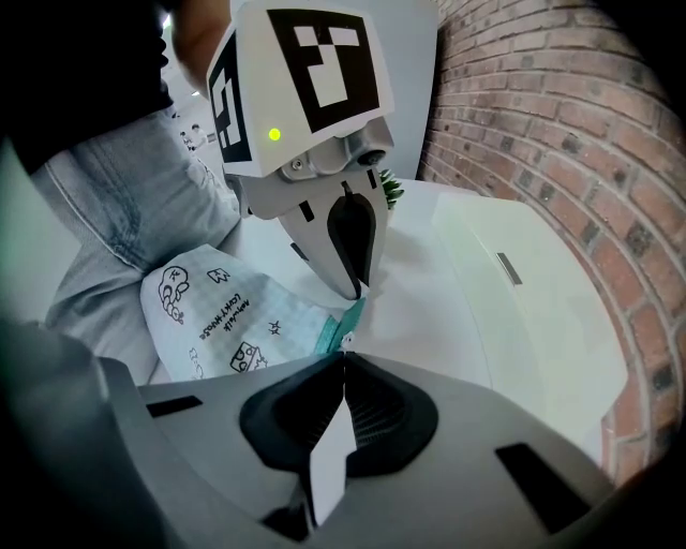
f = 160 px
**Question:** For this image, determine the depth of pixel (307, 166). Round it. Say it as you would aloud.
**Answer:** Eight centimetres

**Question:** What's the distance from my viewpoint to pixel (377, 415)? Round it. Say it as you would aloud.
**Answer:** Six centimetres

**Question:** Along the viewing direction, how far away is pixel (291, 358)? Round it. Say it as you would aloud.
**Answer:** Eleven centimetres

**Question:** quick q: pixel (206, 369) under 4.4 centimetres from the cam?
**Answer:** No

